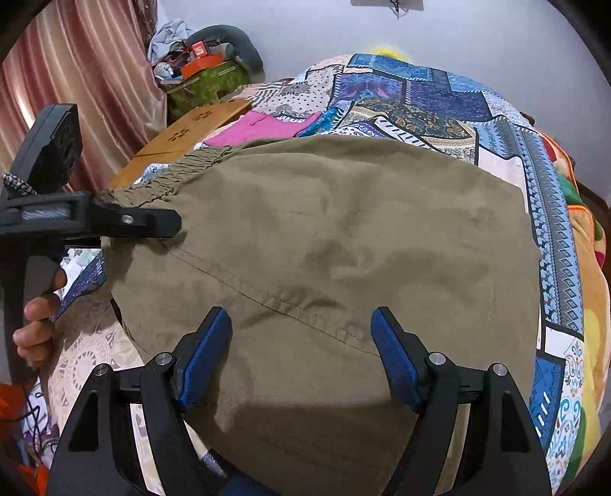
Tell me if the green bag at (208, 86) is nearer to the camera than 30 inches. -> Nope.
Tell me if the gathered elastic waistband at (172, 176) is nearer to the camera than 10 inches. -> Yep.
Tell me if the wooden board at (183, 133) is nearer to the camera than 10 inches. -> Nope.
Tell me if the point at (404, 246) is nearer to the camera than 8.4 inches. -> Yep.
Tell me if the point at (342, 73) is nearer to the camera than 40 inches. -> Yep.
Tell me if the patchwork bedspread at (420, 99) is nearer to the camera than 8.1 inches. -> Nope.
